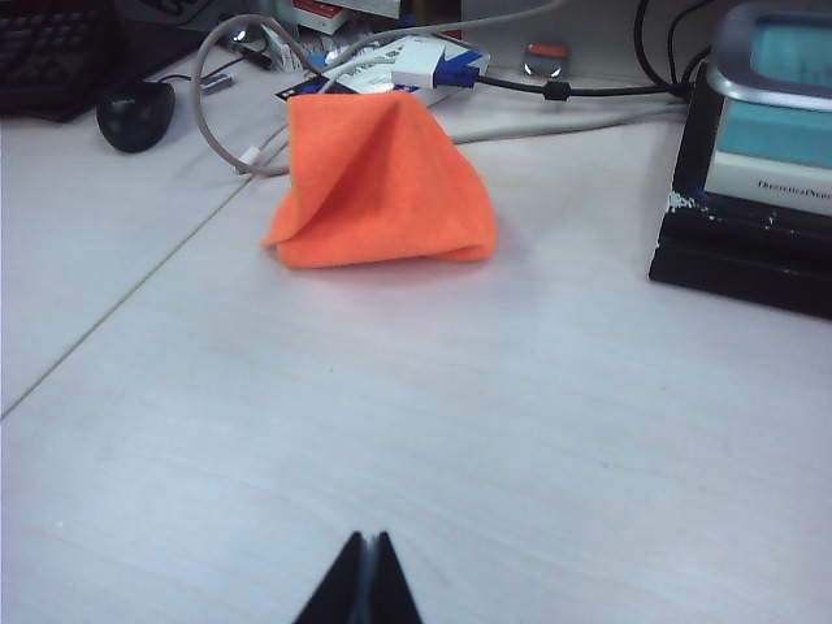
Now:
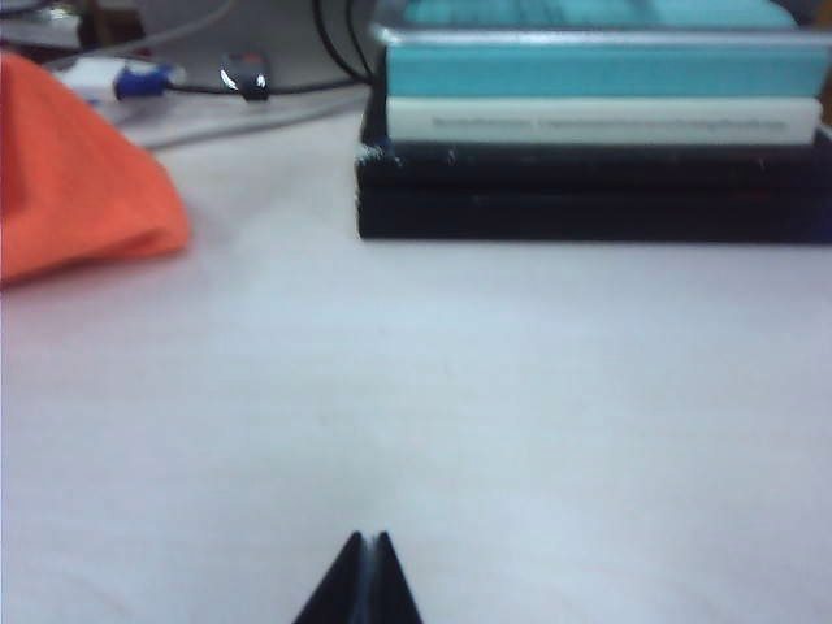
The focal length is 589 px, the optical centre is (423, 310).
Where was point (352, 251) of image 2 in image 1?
[640, 292]
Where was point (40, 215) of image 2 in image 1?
[394, 223]
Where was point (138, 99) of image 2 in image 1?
[451, 88]
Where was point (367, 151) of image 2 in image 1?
[679, 201]
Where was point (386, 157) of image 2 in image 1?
[698, 211]
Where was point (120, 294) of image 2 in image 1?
[436, 294]
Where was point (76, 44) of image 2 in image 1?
[396, 16]
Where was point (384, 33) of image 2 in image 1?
[724, 84]
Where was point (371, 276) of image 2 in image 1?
[656, 324]
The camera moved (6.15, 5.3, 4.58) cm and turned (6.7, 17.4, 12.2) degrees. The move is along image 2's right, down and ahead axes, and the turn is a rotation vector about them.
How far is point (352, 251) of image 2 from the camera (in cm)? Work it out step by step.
In image 1: (640, 292)
Lens distortion: small
Corrected for the turn = (640, 292) rotated by (-6.7, -17.4, -12.2) degrees = (452, 336)
Parallax in x = 452 − 352 = 100 px
Pixels from centre = 452 − 423 = 29 px
Depth = (focal length × move right − pixels from centre × move ahead) / parallax = (589 × 6.15 − 29 × 4.58) / 100 = (3622.35 − 132.82) / 100 = 3489.53 / 100 = 34.9 cm
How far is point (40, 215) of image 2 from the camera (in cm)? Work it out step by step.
In image 1: (394, 223)
Lens distortion: small
Corrected for the turn = (394, 223) rotated by (-6.7, -17.4, -12.2) degrees = (197, 317)
Parallax in x = 197 − 40 = 157 px
Pixels from centre = 197 − 423 = -226 px
Depth = (focal length × move right − pixels from centre × move ahead) / parallax = (589 × 6.15 − (-226) × 4.58) / 157 = (3622.35 − (-1035.08)) / 157 = 4657.43 / 157 = 29.7 cm
